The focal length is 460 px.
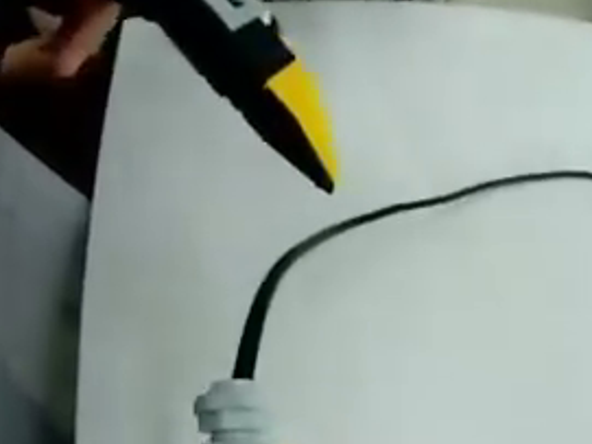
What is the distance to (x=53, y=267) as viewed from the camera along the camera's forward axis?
303mm

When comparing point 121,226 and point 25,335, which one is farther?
point 121,226

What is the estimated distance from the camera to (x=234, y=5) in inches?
5.75

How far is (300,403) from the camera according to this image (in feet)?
0.878

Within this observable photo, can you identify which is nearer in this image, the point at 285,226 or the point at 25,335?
the point at 25,335

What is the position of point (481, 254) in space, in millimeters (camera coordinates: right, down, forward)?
(144, 24, 335)

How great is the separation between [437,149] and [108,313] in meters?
0.300

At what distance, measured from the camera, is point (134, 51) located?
45.3 cm

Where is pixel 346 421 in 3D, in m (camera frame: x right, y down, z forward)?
(0.034, 0.120, 0.263)

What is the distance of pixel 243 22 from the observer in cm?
14.3

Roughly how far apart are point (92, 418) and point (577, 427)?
33.1 centimetres

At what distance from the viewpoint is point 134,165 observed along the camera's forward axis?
1.194 ft

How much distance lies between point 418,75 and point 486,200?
15.8cm

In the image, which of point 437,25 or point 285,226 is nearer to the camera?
point 285,226

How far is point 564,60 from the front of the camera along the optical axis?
506 millimetres

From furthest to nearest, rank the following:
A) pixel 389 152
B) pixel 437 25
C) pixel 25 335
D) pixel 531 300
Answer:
pixel 437 25 > pixel 389 152 > pixel 531 300 > pixel 25 335

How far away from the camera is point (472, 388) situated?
278 mm

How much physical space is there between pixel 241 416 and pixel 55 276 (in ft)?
0.810

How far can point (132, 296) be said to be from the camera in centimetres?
29.9

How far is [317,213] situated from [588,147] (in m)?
0.315

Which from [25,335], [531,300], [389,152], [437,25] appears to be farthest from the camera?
[437,25]

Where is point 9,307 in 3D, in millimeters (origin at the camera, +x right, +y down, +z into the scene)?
(-189, 58, 263)

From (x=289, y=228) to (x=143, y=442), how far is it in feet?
0.589
